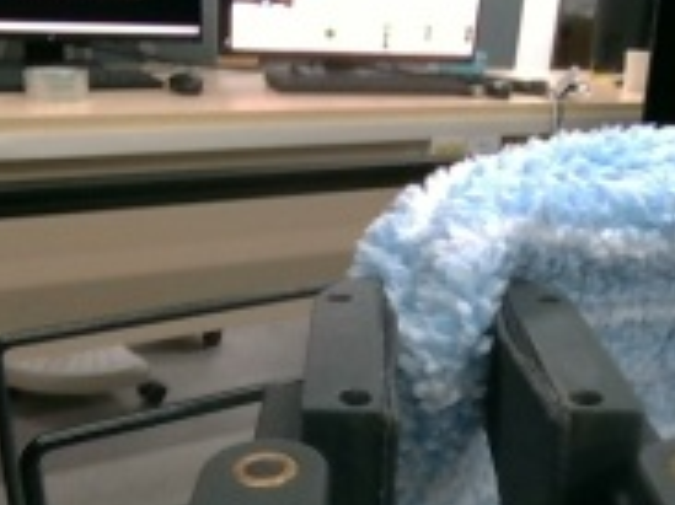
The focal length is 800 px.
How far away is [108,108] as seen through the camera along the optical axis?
1.314 meters

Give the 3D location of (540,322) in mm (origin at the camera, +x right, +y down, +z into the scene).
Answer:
(23, 8, 89)

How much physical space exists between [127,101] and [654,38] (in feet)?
3.054

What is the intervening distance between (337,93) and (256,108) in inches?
10.31

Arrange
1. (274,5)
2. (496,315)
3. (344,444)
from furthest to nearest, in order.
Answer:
(274,5) > (496,315) > (344,444)

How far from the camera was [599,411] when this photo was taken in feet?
0.232

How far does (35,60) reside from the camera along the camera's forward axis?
1608 millimetres

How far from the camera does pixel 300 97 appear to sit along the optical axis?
1542 millimetres

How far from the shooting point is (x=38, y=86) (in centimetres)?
130.6

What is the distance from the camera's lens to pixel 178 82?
1478 millimetres

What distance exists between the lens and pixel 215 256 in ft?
4.804

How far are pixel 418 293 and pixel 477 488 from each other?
0.026 meters

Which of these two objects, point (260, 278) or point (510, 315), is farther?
point (260, 278)

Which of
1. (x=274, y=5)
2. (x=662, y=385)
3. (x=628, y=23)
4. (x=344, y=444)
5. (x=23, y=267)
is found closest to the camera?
(x=344, y=444)

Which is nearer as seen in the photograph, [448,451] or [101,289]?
[448,451]

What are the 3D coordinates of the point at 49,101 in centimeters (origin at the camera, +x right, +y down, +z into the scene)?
(-46.5, -24.3, 131.3)

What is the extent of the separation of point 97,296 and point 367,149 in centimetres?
56.1

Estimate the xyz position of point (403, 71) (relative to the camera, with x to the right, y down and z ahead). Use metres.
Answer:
(0.152, -0.409, 1.841)

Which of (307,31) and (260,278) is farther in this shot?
(307,31)

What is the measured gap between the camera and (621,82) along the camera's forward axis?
204.5 centimetres

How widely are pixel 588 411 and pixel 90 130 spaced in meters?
1.244

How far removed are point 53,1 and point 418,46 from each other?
0.779 m

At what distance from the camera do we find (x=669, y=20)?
1.416 meters
